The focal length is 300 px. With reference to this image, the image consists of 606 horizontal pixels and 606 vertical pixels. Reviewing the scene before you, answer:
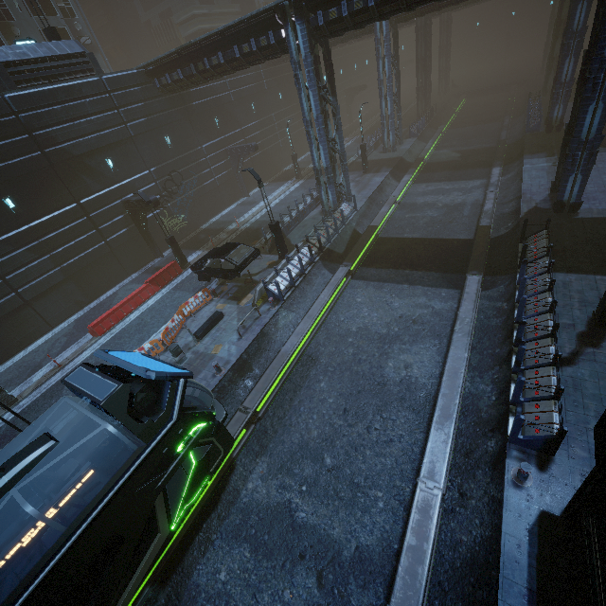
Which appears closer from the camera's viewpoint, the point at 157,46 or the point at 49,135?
the point at 49,135

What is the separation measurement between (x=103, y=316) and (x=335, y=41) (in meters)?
31.3

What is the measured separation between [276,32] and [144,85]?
38.6 ft

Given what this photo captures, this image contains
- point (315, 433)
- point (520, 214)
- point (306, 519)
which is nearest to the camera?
point (306, 519)

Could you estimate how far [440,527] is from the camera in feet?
26.3

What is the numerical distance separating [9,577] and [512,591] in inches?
388

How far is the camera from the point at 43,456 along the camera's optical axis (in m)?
6.12

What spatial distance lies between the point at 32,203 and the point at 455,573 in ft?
84.7

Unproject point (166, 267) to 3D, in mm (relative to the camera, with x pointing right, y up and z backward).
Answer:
(-9370, 2432, -20750)

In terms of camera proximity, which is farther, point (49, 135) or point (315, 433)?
point (49, 135)

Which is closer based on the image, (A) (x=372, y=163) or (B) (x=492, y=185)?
(B) (x=492, y=185)

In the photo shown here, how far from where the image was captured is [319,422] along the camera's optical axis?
11.3 m

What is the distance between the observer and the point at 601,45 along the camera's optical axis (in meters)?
11.9

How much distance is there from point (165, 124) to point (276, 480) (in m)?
26.6

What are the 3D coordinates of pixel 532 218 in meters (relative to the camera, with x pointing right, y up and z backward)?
(12.37, 4.57, -16.33)

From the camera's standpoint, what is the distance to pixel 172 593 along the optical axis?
8.38 metres

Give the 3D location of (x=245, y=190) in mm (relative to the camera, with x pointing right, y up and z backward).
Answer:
(-6038, 11827, -31938)

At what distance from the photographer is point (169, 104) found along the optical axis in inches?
955

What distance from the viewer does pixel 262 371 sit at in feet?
44.9

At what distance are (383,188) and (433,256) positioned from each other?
10.9 m

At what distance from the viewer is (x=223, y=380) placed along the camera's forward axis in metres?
12.8

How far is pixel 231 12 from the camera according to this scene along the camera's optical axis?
1761 inches

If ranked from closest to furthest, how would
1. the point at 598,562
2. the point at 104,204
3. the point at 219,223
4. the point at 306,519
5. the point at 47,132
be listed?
the point at 598,562
the point at 306,519
the point at 47,132
the point at 104,204
the point at 219,223
